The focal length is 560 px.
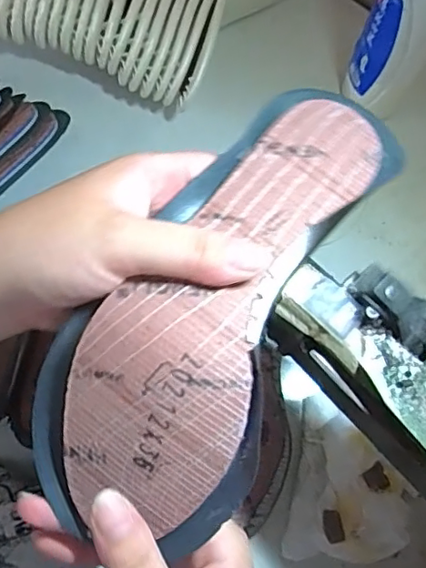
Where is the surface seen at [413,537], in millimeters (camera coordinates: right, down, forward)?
(143, 181, 388)

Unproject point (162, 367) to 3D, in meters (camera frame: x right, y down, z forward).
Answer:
(-0.020, 0.033, 0.219)

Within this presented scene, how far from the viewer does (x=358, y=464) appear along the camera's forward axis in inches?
15.76

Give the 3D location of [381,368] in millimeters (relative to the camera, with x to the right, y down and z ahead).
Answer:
(77, 38, 251)

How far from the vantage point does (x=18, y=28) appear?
1.535 ft

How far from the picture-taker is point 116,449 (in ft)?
0.76

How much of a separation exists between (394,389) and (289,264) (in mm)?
74

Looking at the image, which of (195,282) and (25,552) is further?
(25,552)

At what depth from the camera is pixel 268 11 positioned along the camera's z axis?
53.6 cm

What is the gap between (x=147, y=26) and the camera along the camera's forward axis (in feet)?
1.49

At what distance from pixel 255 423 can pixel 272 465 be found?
0.19 metres

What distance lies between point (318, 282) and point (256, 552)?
235mm

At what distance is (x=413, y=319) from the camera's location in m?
0.26

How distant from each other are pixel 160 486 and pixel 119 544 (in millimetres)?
29

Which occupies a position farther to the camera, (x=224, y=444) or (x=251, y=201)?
(x=251, y=201)

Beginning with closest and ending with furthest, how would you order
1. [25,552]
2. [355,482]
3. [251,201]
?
[251,201] < [25,552] < [355,482]

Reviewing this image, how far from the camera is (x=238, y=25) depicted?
53.1cm

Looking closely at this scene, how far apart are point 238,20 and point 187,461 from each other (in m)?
0.44

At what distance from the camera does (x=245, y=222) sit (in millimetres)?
245

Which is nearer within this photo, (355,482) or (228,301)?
(228,301)

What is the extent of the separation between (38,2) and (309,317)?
0.36 m

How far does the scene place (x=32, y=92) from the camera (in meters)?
0.50

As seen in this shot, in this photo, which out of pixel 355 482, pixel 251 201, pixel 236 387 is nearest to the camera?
pixel 236 387
